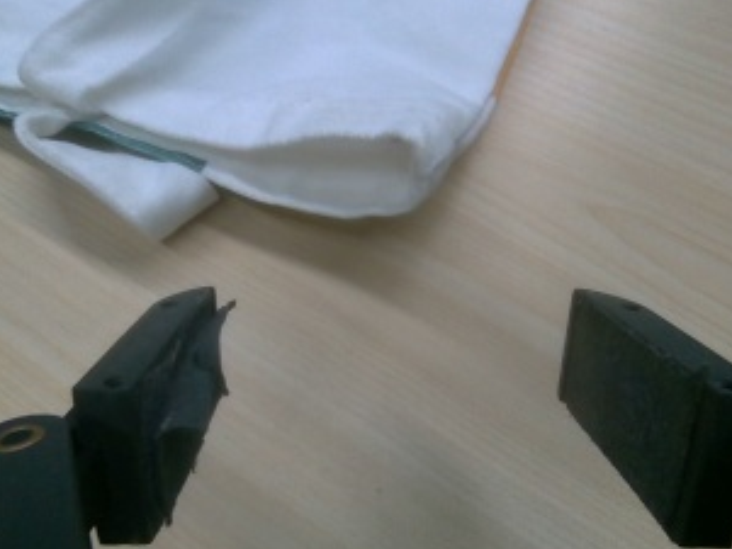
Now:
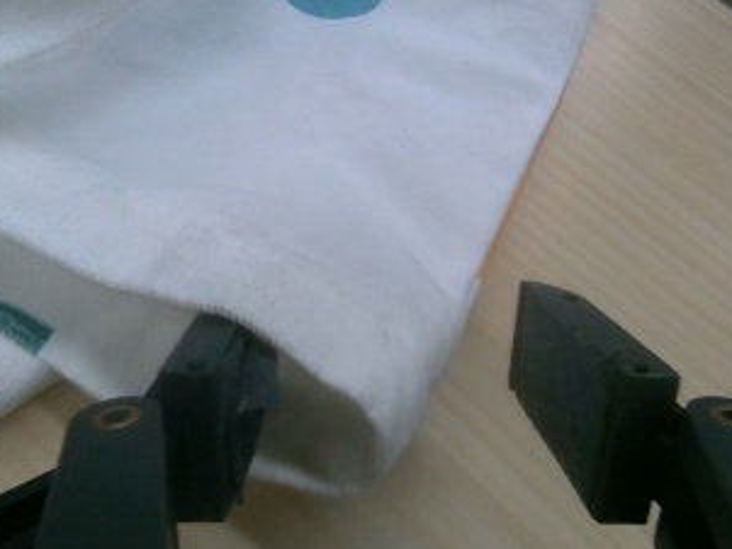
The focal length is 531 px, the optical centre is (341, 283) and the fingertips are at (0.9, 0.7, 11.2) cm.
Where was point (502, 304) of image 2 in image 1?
[517, 133]
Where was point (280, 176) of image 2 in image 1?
[331, 67]
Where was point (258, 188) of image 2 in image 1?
[318, 76]
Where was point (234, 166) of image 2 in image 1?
[298, 67]
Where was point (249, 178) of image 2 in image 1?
[310, 72]
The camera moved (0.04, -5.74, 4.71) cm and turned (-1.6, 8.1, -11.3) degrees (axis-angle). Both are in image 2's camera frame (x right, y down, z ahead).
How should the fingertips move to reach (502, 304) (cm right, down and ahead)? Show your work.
Same point in image 1: (517, 133)
Lens distortion: small
With the camera's turn undone = (517, 133) rotated by (1.6, -8.1, 11.3) degrees = (464, 152)
Parallax in y = 152 - 304 = -152 px
Pixels from centre = 152 - 283 = -131 px
Depth = (focal length * move down - pixels from centre * move ahead) / parallax = (531 * (-5.74) - (-131) * 4.71) / (-152) = (-3047.94 - (-617.01)) / (-152) = -2430.93 / (-152) = 16.0 cm
Right of the camera = (x - centre x) * depth / focal length = (502 - 341) * 16.0 / 531 = 4.9 cm
Down from the camera = (y - centre y) * depth / focal length = (304 - 283) * 16.0 / 531 = 0.6 cm
Offset = (right, down, depth) - fingertips = (4.9, 0.6, 16.0) - (0.9, 0.7, 11.2) = (4.0, -0.1, 4.8) cm
Between the fingers? no
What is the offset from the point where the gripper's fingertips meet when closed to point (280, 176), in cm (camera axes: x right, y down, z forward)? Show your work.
Same point in image 1: (331, 67)
Lens distortion: small
With the camera's turn undone = (331, 67) rotated by (1.6, -8.1, 11.3) degrees = (300, 43)
Parallax in y = 43 - 176 = -133 px
Pixels from centre = 43 - 283 = -240 px
Depth = (focal length * move down - pixels from centre * move ahead) / parallax = (531 * (-5.74) - (-240) * 4.71) / (-133) = (-3047.94 - (-1130.4)) / (-133) = -1917.54 / (-133) = 14.4 cm
Right of the camera = (x - centre x) * depth / focal length = (280 - 341) * 14.4 / 531 = -1.7 cm
Down from the camera = (y - centre y) * depth / focal length = (176 - 283) * 14.4 / 531 = -2.9 cm
Offset = (right, down, depth) - fingertips = (-1.7, -2.9, 14.4) - (0.9, 0.7, 11.2) = (-2.6, -3.6, 3.2) cm
Between the fingers? no
